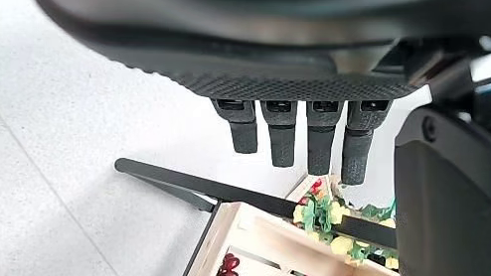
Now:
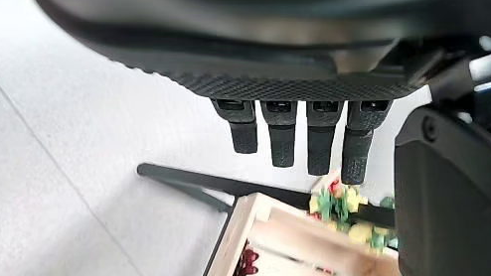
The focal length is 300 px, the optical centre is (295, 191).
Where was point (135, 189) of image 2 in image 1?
[112, 184]
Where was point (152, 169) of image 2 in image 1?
[131, 164]
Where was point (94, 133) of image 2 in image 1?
[71, 126]
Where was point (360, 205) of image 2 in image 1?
[344, 216]
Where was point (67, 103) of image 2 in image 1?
[43, 94]
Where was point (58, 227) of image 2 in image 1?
[28, 223]
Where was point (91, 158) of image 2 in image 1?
[67, 152]
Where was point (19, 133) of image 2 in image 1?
out of view
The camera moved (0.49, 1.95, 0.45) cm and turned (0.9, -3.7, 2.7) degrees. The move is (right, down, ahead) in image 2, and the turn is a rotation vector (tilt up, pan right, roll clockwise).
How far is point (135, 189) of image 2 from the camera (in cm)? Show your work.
Match in image 1: (112, 184)
Lens distortion: small
Without the rotation = (112, 184) rotated by (-0.9, 3.7, -2.7) degrees = (138, 197)
Shift in y = 197 - 189 = 8 px, too small to triangulate
Depth by eye ≈ 69.5 cm
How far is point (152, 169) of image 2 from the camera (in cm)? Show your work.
Match in image 1: (131, 164)
Lens distortion: small
Without the rotation = (131, 164) rotated by (-0.9, 3.7, -2.7) degrees = (155, 177)
Shift in y = 177 - 169 = 8 px, too small to triangulate
Depth by eye ≈ 68.3 cm
